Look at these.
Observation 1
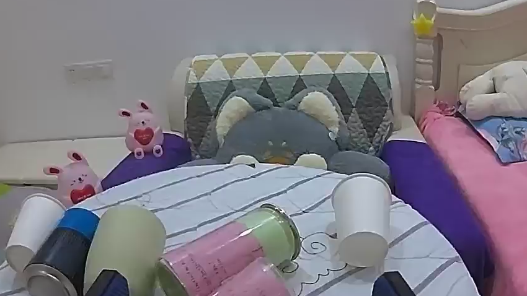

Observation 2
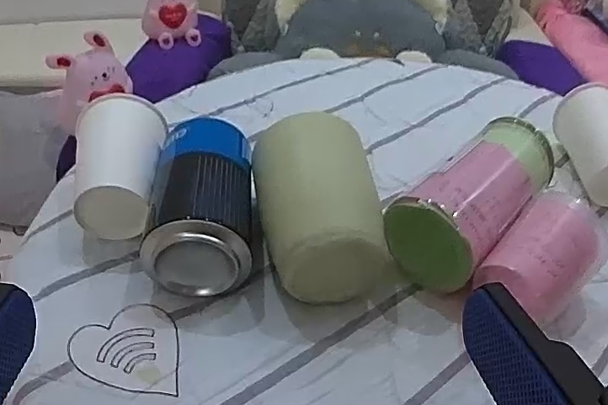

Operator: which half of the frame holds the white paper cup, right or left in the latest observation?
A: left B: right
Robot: A
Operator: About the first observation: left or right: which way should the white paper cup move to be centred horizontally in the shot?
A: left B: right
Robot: A
